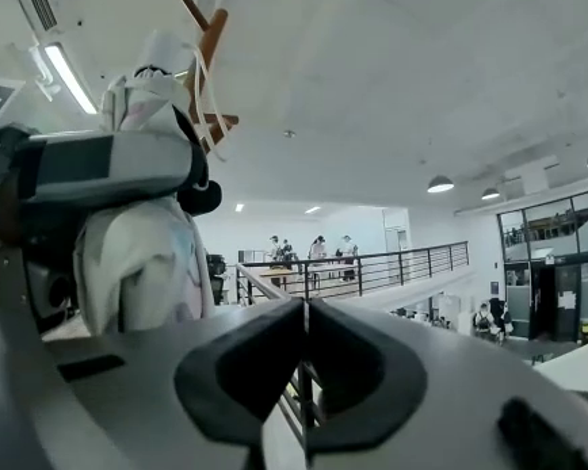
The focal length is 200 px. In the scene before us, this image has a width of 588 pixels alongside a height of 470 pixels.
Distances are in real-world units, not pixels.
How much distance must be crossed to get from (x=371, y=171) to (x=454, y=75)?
104.52 inches

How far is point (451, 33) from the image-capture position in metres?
1.35

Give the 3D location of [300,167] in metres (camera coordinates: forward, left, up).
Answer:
(4.081, -0.120, 1.401)

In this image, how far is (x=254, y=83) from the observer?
8.270 ft

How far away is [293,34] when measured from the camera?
1732 mm

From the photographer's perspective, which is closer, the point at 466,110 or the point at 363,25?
the point at 363,25

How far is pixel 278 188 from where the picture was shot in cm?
418.3

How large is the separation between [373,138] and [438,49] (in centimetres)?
219.5

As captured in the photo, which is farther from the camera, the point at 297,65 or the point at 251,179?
the point at 251,179

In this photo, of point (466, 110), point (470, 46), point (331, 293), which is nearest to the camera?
point (470, 46)

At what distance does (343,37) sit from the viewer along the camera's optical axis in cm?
173.0

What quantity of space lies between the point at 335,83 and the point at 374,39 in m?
0.88

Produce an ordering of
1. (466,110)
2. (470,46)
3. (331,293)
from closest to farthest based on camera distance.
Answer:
(470,46) → (466,110) → (331,293)

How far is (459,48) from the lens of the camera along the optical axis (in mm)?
1519

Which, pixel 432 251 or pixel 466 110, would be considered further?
pixel 432 251

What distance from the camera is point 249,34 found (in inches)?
67.20

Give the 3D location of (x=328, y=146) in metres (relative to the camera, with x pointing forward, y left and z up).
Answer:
(3.991, -0.724, 1.843)

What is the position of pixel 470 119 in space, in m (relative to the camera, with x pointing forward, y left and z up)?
(2.788, -3.495, 2.135)

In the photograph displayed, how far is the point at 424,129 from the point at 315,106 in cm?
232.6

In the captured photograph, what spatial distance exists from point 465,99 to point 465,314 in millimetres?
6845

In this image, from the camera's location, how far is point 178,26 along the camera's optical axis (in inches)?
52.96

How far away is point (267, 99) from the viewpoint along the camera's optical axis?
2.87 metres

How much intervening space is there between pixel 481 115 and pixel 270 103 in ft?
13.45
